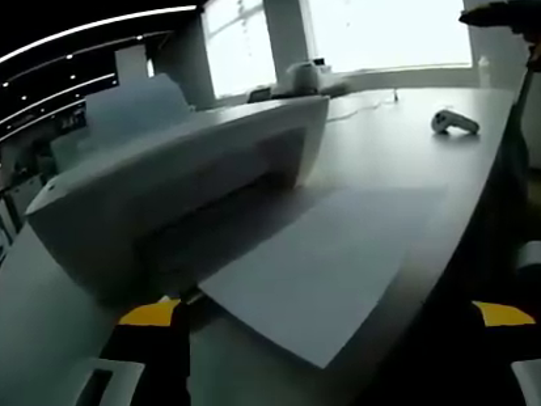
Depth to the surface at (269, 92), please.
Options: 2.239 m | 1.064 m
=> 2.239 m
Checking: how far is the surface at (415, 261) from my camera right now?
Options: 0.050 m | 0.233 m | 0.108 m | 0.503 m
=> 0.233 m
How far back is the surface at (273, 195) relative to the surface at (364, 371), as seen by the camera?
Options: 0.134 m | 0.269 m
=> 0.269 m
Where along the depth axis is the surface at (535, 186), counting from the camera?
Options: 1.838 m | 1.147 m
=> 1.147 m
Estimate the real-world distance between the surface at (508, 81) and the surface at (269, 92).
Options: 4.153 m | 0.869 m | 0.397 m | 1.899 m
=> 1.899 m
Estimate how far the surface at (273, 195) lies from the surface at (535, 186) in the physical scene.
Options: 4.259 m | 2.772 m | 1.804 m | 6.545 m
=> 1.804 m
